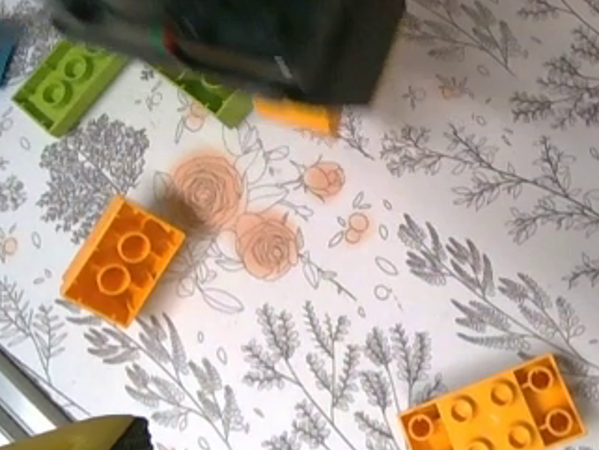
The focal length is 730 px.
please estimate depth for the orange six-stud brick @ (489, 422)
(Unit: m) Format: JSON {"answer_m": 0.271}
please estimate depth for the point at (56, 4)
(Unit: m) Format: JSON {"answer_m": 0.187}
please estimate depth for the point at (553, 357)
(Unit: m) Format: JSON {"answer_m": 0.270}
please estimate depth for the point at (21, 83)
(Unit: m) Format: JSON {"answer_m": 0.386}
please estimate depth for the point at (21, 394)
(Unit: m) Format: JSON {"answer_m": 0.350}
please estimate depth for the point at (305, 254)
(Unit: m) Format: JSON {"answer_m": 0.325}
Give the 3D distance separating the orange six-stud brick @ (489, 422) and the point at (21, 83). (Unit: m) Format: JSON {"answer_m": 0.284}
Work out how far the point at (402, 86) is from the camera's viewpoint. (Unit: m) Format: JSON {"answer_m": 0.327}
